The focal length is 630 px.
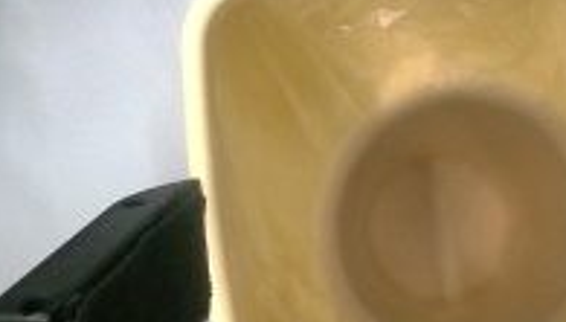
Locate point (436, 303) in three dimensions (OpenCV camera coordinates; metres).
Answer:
(0.078, 0.073, 0.312)

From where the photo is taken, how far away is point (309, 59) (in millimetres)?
266

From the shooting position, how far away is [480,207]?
31.9 centimetres

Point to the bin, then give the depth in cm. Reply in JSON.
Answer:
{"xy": [227, 198], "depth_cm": 21.6}

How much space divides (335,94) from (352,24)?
0.043 m

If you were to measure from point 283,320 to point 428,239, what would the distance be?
122 millimetres

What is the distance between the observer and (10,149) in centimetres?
37.7

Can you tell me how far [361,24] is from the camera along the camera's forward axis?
0.253 metres

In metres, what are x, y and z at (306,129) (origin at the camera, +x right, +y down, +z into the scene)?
(0.011, -0.014, 0.282)

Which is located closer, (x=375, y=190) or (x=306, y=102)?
(x=306, y=102)

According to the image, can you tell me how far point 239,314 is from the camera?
0.682 ft

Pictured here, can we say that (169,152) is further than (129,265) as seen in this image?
Yes

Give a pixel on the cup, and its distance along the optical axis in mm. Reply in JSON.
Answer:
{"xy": [457, 219], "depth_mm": 325}

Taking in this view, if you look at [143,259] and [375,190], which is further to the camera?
[375,190]

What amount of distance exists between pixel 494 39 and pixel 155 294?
227 mm

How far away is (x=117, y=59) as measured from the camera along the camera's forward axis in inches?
14.60

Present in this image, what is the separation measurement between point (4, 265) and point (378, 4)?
257 millimetres

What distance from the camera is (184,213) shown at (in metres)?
0.087

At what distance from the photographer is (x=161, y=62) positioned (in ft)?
1.203
